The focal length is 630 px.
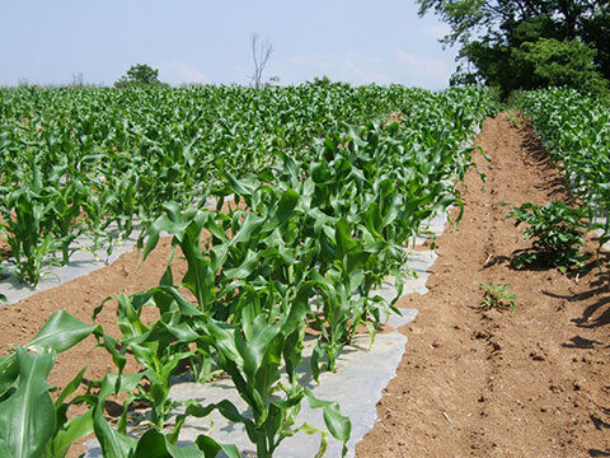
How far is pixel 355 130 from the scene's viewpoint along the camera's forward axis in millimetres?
6566

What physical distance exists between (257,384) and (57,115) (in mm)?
15003

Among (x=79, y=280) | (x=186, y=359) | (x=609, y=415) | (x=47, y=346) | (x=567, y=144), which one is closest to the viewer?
(x=47, y=346)

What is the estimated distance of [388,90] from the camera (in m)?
21.6

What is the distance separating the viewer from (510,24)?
42.6 meters

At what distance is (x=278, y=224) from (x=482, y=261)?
3.22m

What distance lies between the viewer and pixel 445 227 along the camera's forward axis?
7.38 meters

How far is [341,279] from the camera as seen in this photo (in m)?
3.70

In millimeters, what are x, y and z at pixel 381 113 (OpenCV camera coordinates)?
(2216, -3312, 18051)

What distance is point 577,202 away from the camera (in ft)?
27.4

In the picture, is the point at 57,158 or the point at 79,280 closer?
the point at 79,280

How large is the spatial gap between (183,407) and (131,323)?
53cm

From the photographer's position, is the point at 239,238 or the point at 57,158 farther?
the point at 57,158

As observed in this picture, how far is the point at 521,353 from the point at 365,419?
4.55 feet

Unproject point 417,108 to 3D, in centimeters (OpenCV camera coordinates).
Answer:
(277, -296, 1538)

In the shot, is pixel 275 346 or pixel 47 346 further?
pixel 275 346

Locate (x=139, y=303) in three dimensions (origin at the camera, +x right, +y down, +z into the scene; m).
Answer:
(-0.76, 0.34, 2.97)

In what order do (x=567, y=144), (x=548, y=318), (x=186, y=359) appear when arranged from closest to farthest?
(x=186, y=359), (x=548, y=318), (x=567, y=144)

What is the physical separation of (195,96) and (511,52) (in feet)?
82.8

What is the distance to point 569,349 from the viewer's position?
4.04 m

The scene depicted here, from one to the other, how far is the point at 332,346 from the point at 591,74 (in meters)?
34.7

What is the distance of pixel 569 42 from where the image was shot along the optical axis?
35.6m

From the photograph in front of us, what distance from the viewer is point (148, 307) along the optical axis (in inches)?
191
